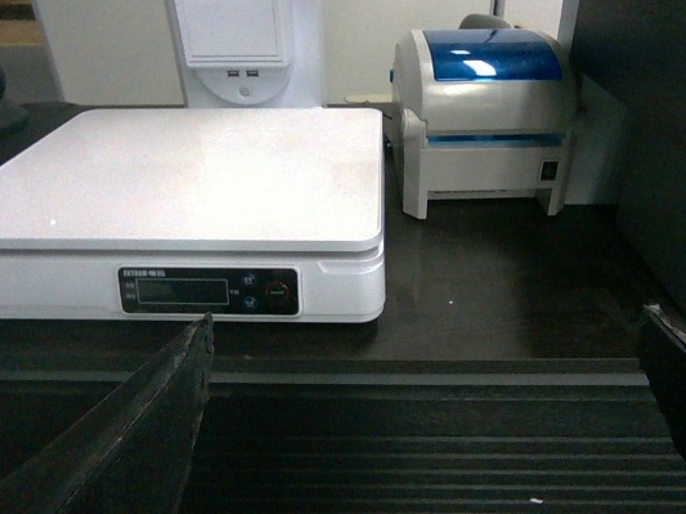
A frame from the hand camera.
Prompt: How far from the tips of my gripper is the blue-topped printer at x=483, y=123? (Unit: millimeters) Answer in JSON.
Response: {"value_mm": 424}

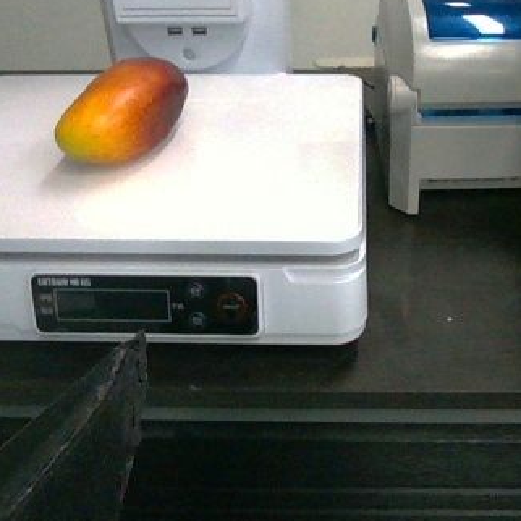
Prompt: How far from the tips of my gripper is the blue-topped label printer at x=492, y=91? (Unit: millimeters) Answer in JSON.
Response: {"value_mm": 425}

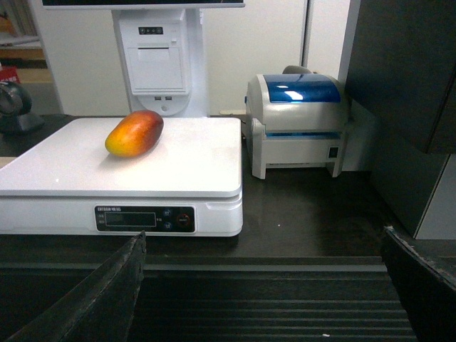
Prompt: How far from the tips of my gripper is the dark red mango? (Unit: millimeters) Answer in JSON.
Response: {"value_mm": 365}

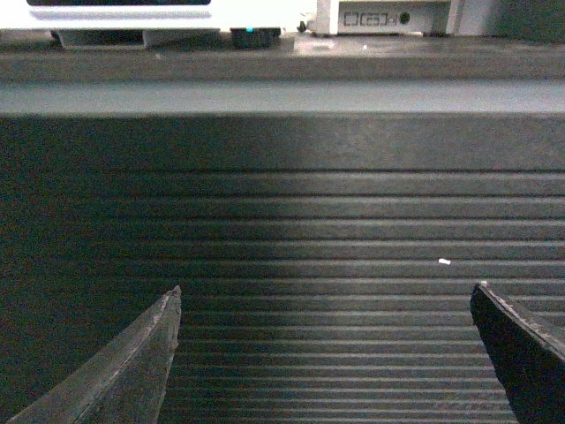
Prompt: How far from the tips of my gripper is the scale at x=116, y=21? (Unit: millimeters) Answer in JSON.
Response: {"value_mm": 282}

